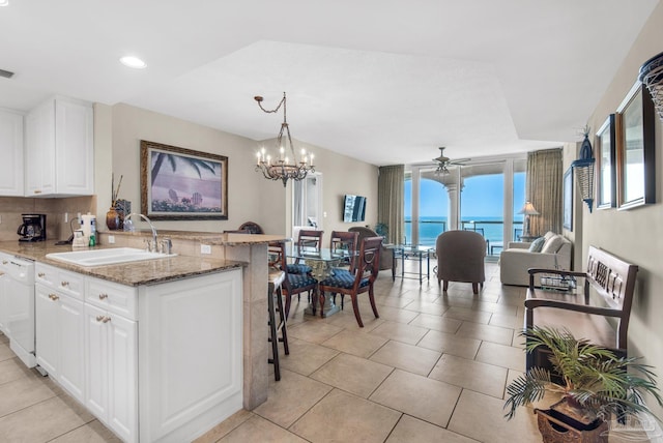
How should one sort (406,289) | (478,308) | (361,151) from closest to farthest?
(478,308), (406,289), (361,151)

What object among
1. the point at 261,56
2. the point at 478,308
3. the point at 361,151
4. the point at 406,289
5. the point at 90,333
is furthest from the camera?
the point at 361,151

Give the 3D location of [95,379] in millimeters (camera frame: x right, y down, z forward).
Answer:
(-1242, 833, 1671)

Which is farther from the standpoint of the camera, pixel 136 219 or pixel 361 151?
pixel 361 151

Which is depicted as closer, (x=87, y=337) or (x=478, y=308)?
(x=87, y=337)

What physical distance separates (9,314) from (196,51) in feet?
8.47

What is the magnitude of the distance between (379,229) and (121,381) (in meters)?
7.66

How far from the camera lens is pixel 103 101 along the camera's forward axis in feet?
10.4

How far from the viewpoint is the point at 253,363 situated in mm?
1923

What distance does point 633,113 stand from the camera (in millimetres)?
1812

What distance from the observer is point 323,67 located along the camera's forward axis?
3.05m

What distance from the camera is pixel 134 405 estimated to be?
56.8 inches

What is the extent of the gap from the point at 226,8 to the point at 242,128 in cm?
353

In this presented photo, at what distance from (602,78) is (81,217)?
4.57 meters

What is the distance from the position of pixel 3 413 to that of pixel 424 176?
8.84m

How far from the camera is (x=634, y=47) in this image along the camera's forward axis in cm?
183

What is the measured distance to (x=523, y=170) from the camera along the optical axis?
750cm

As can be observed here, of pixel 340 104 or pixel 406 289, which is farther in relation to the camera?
pixel 406 289

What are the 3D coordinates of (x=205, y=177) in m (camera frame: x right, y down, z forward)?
(-1.95, -0.68, 4.91)

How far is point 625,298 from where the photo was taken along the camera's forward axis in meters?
1.72

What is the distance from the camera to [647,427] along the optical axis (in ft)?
4.80

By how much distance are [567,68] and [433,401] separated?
238 centimetres

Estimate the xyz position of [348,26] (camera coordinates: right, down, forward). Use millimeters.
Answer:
(97, -1110, 1802)
